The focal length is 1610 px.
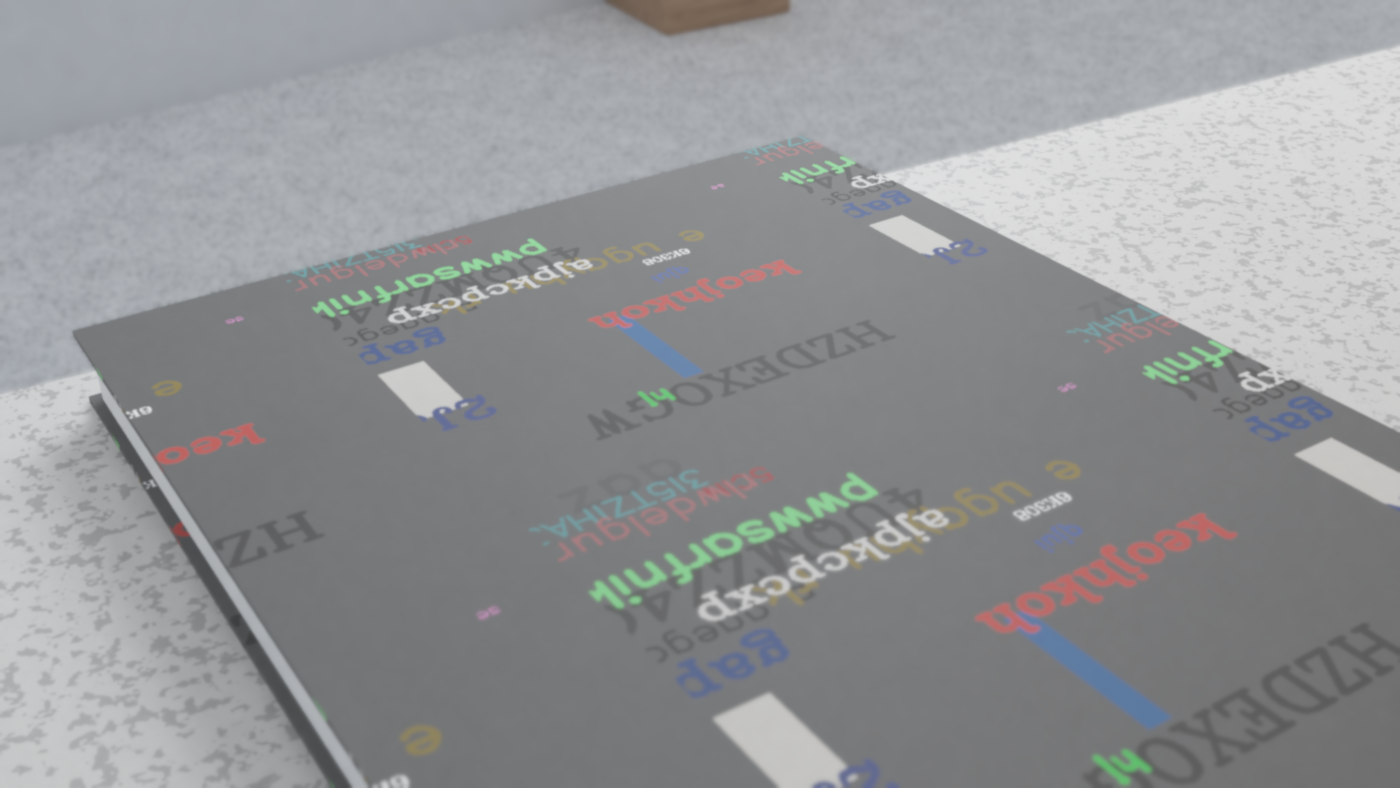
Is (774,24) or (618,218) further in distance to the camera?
(774,24)

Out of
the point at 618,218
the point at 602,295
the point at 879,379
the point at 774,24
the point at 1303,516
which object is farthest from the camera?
the point at 774,24

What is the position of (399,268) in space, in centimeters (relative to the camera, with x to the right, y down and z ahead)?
(-4.3, -1.8, 23.0)

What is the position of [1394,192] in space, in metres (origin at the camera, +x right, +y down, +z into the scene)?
(0.116, -0.034, 0.271)

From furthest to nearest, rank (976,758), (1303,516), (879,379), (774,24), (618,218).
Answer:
1. (774,24)
2. (618,218)
3. (879,379)
4. (1303,516)
5. (976,758)

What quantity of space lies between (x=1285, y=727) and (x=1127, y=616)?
1.9 cm

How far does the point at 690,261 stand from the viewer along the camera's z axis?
229mm

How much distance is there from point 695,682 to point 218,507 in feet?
0.201

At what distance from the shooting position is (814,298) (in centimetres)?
21.8

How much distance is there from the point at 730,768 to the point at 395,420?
2.84 inches

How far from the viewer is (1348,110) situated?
0.998ft

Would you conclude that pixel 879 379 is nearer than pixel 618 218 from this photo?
Yes

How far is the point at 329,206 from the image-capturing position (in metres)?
2.160

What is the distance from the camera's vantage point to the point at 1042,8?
283.2 cm

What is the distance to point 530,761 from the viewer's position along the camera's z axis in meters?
0.142

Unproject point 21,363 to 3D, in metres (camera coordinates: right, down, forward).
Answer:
(-0.756, -0.034, 1.800)

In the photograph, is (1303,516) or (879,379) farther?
(879,379)

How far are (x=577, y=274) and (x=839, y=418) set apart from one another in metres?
0.053

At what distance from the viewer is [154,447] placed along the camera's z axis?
18.9 cm

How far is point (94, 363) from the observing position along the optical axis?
208 mm

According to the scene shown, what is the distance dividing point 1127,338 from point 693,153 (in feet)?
6.920

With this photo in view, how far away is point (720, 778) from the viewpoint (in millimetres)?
139

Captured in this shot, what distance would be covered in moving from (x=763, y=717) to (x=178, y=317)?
0.370 ft
